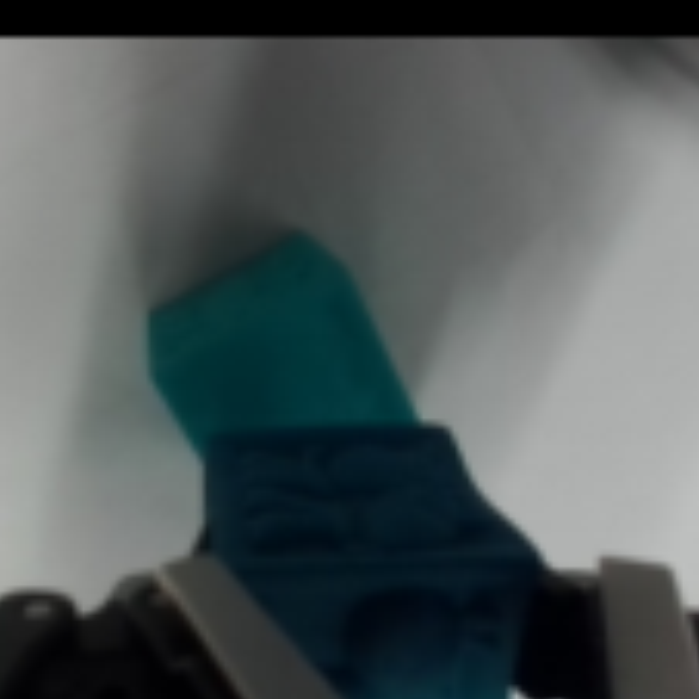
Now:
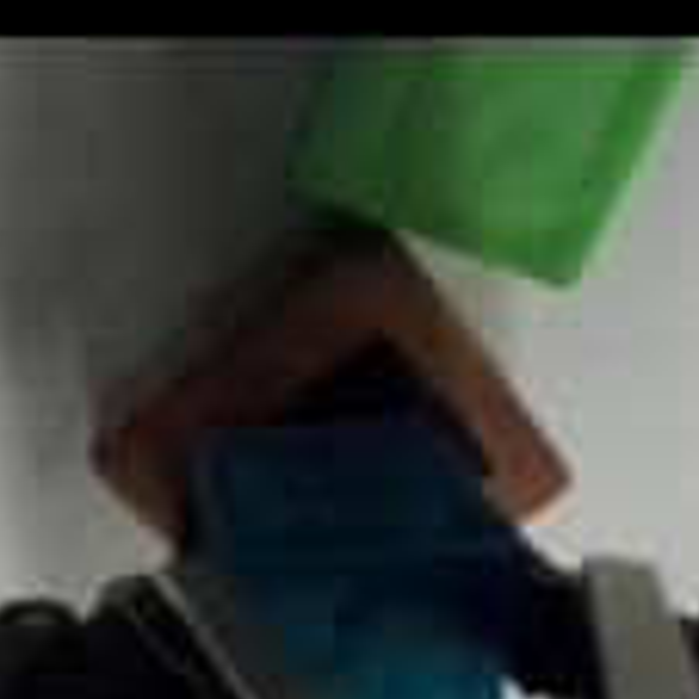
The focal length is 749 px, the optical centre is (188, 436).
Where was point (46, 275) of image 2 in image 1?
out of view
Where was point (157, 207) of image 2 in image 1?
out of view
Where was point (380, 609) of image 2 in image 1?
moved
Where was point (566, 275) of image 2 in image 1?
out of view
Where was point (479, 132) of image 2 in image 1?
out of view
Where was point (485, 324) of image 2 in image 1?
out of view
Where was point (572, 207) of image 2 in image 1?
out of view
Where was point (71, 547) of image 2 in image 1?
out of view
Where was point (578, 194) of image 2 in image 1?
out of view
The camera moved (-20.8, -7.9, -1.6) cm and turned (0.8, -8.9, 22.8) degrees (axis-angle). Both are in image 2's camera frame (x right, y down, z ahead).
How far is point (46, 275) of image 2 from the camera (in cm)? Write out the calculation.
In image 1: out of view, so can't triangulate
Depth by eye ≈ 19.8 cm
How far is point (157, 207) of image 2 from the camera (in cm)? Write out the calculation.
In image 1: out of view, so can't triangulate
Depth by eye ≈ 19.4 cm
